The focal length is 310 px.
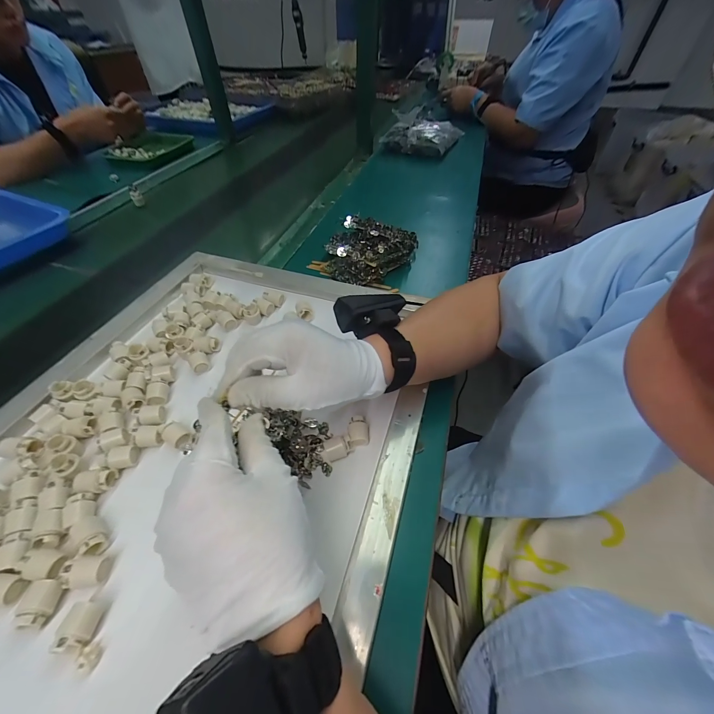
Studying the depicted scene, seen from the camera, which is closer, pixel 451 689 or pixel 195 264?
pixel 451 689

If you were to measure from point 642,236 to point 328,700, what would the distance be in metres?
0.33

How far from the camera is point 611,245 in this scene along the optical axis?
0.809 ft

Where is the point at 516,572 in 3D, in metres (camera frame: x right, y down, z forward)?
(0.103, 0.139, 0.199)

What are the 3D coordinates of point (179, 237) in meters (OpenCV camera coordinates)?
(-0.383, -0.259, 0.666)

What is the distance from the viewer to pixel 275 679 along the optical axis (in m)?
0.12

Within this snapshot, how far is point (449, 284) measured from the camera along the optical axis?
51.4 centimetres

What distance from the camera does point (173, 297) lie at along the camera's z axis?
0.46 m

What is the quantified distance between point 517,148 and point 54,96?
152.4 cm

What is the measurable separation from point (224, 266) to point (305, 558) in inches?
17.70

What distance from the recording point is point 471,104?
1205 mm

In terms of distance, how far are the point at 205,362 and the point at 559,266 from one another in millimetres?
390

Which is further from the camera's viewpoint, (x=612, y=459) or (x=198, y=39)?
(x=198, y=39)

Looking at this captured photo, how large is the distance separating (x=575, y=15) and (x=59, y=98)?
1697mm

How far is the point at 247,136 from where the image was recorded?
1.03 metres

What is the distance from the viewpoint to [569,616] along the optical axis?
161mm

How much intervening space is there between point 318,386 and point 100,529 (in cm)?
22.5

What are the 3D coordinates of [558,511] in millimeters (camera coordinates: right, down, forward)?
(127, 97, 195)

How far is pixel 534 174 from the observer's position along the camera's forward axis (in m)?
1.22

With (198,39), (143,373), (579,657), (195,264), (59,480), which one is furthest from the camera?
(198,39)

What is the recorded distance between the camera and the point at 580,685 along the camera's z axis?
148 millimetres

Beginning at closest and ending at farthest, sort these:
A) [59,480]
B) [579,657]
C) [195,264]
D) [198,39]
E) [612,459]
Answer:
[579,657]
[612,459]
[59,480]
[195,264]
[198,39]

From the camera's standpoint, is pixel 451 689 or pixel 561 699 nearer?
pixel 561 699
